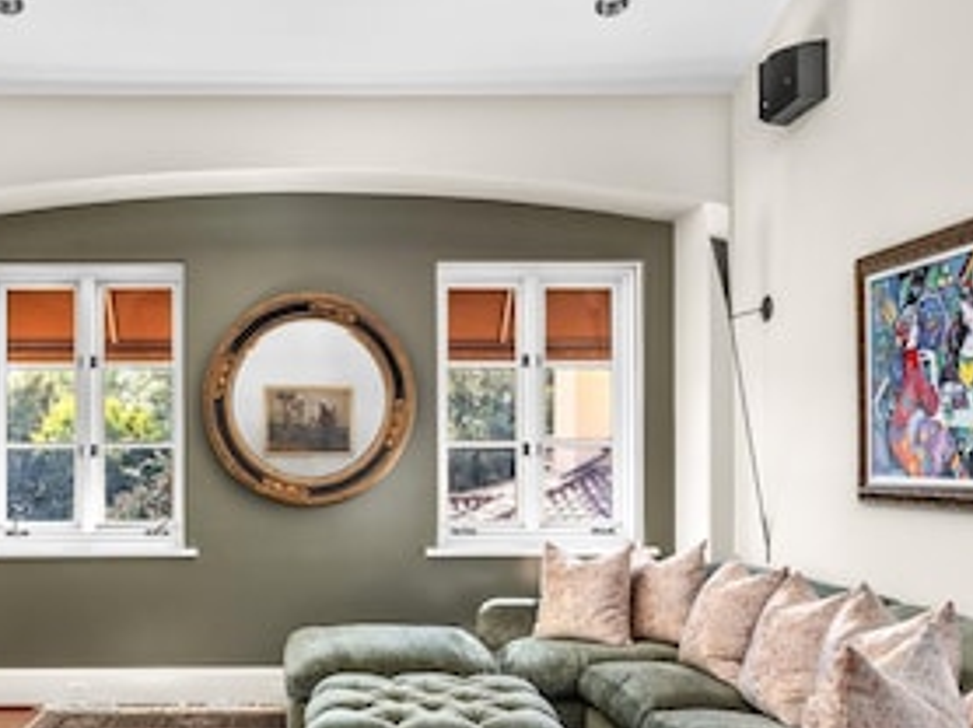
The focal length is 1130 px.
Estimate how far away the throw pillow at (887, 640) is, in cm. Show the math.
Opposite edges: (825, 641), (961, 649)
True size: about 32.8 cm
Apparent size = sqrt((961 - 825)^2 + (649 - 641)^2) = 136 px
Distance from the camera = focal length * true size / apparent size = 1130 * 32.8 / 136 = 272.5 cm
